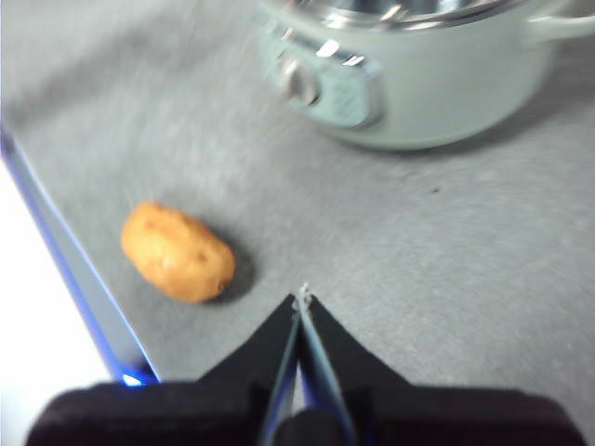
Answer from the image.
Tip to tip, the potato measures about 95 millimeters.
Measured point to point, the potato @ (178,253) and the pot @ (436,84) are 210 millimeters apart.
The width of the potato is 58 millimeters.
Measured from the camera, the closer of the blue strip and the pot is the pot.
